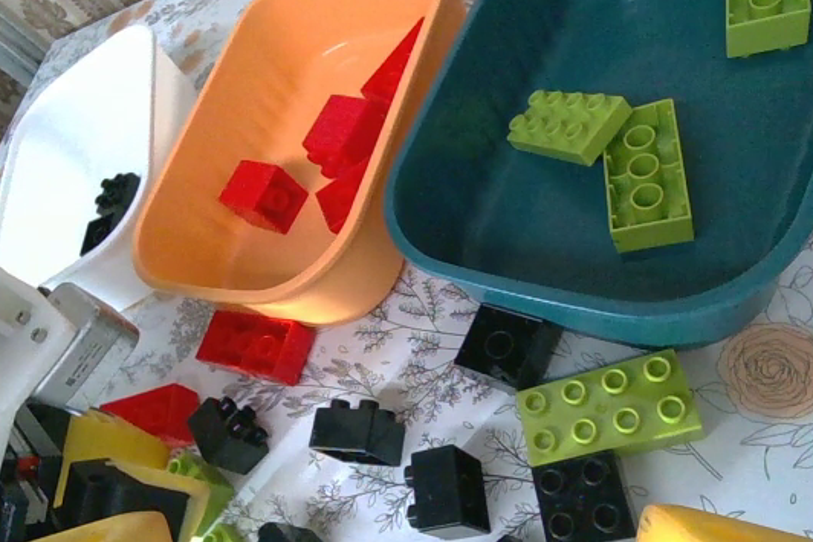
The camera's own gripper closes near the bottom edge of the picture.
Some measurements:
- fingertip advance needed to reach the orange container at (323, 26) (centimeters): 39.8
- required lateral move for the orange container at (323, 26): left
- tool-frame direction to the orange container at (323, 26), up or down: up
